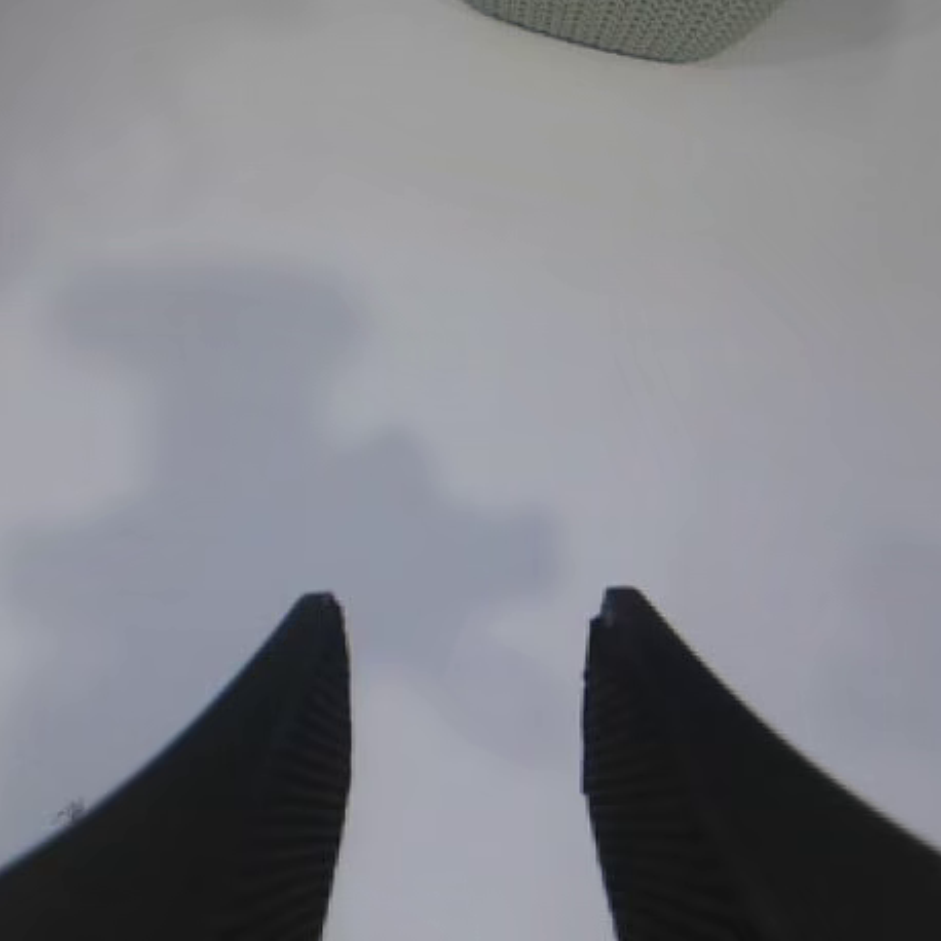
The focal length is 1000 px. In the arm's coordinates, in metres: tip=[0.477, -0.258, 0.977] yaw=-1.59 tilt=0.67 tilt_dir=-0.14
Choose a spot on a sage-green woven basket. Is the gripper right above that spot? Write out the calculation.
Sage-green woven basket: pixel (662, 7)
Where the gripper would land: (393, 640)
Gap right in the image ≈ 0.091 m
Gap up in the image ≈ 0.213 m
Image right, in the arm's axes = (cos(yaw), sin(yaw)) = (cos(-1.59), sin(-1.59)) = (-0.019, -1.000)
Image up, in the arm's axes = (-sin(yaw), cos(yaw)) = (1.000, -0.019)
Move = gap right * image right + gap up * image up = 0.091 * (-0.019, -1.000) + 0.213 * (1.000, -0.019) = (0.211, -0.095) m
Target = tip + move = (0.477, -0.258) + (0.211, -0.095) = (0.688, -0.353) m
Length of the move = sqrt(0.211^2 + (-0.095)^2) = 0.231 m
Lined up (within 0.02 m)? 0.231 >= 0.02, so no
